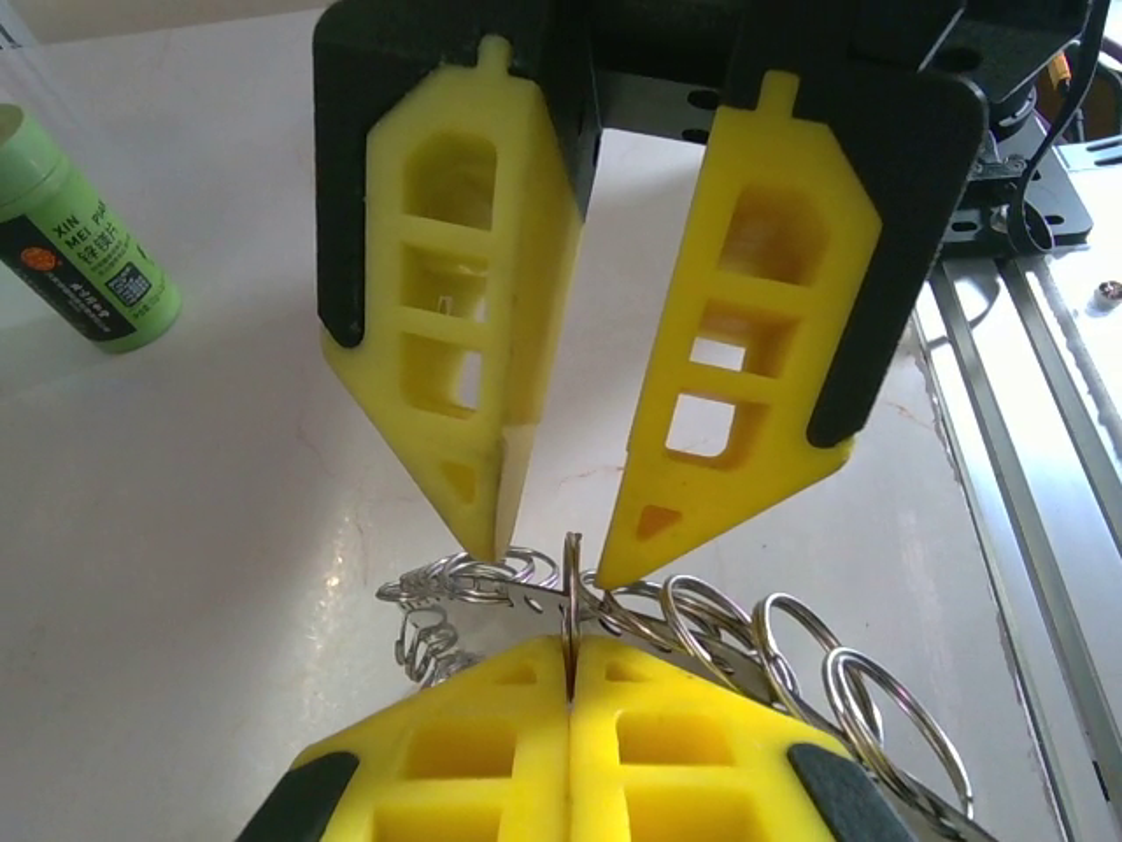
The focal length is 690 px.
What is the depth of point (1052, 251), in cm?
29.8
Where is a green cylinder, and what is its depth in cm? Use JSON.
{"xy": [63, 241], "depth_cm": 29.7}
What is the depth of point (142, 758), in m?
0.232
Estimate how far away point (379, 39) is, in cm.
7.5
